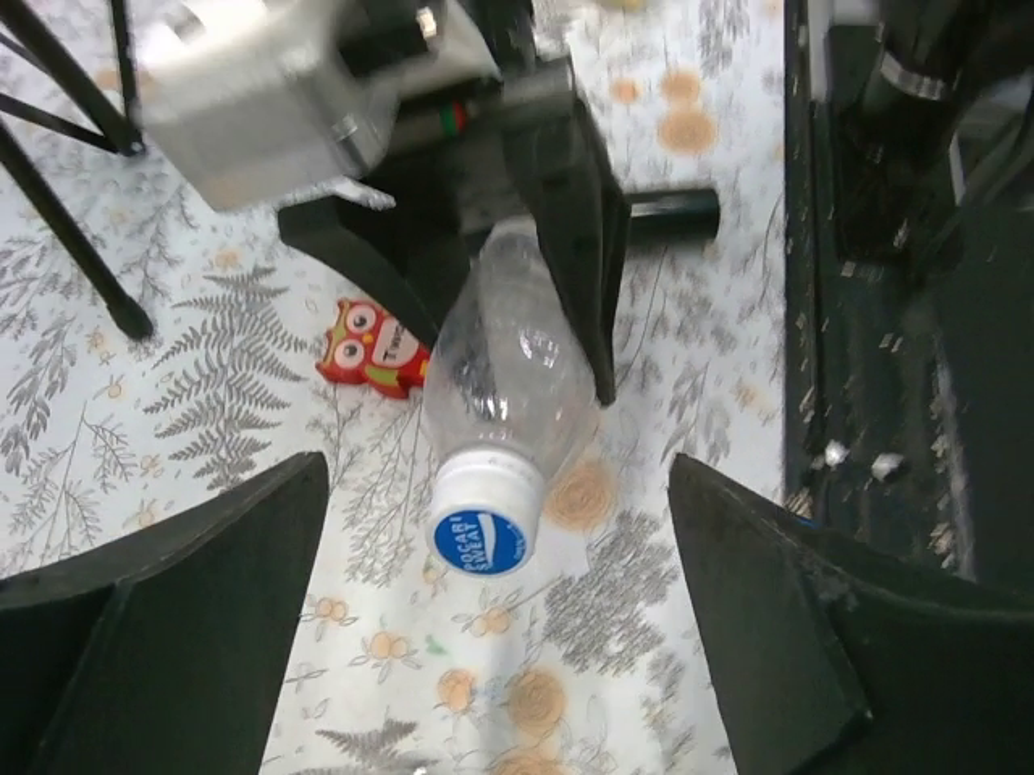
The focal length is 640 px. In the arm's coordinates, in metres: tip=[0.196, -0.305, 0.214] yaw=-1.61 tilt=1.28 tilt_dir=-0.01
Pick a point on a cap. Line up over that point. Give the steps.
Cap: at (490, 491)
Going straight down, the gripper lands at: (504, 487)
Error right in the image ≈ -0.004 m
Error up in the image ≈ -0.001 m
Image right, in the arm's axes = (cos(yaw), sin(yaw)) = (cos(-1.61), sin(-1.61)) = (-0.039, -0.999)
Image up, in the arm's axes = (-sin(yaw), cos(yaw)) = (0.999, -0.039)
Move = error right × image right + error up × image up = -0.004 × (-0.039, -0.999) + (-0.001) × (0.999, -0.039) = (-0.001, 0.004) m
New position = tip + move = (0.196, -0.305) + (-0.001, 0.004) = (0.195, -0.301) m
Distance to move = √((-0.001)² + 0.004²) = 0.004 m
Lined up before moving (within 0.02 m)? 0.004 < 0.02, so yes
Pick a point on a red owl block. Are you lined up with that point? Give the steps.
Red owl block: at (372, 347)
Going straight down, the gripper lands at: (504, 487)
Error right in the image ≈ -0.093 m
Error up in the image ≈ 0.124 m
Image right, in the arm's axes = (cos(yaw), sin(yaw)) = (cos(-1.61), sin(-1.61)) = (-0.039, -0.999)
Image up, in the arm's axes = (-sin(yaw), cos(yaw)) = (0.999, -0.039)
Move = error right × image right + error up × image up = -0.093 × (-0.039, -0.999) + 0.124 × (0.999, -0.039) = (0.128, 0.088) m
New position = tip + move = (0.196, -0.305) + (0.128, 0.088) = (0.324, -0.217) m
Distance to move = √(0.128² + 0.088²) = 0.155 m
Lined up (within 0.02 m)? 0.155 ≥ 0.02, so no
